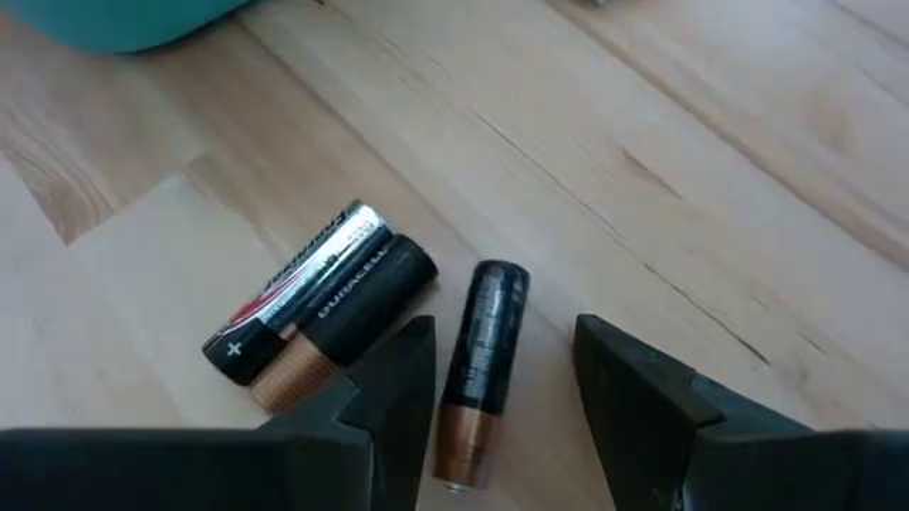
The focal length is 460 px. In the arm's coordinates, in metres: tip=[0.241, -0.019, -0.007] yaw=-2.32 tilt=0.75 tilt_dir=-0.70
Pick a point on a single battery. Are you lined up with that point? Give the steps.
Single battery: pixel (477, 372)
Where the gripper would land if lowered vertically: (504, 336)
Gap right in the picture ≈ -0.007 m
Gap up in the picture ≈ -0.010 m
Picture right, in the arm's axes = (cos(yaw), sin(yaw)) = (cos(-2.32), sin(-2.32)) = (-0.681, -0.732)
Picture up, in the arm's axes = (-sin(yaw), cos(yaw)) = (0.732, -0.681)
Move = gap right × picture right + gap up × picture up = -0.007 × (-0.681, -0.732) + (-0.010) × (0.732, -0.681) = (-0.003, 0.012) m
Target = tip + move = (0.241, -0.019) + (-0.003, 0.012) = (0.238, -0.007) m
Distance to move = √((-0.003)² + 0.012²) = 0.012 m
Lined up (within 0.02 m)? 0.012 < 0.02, so yes
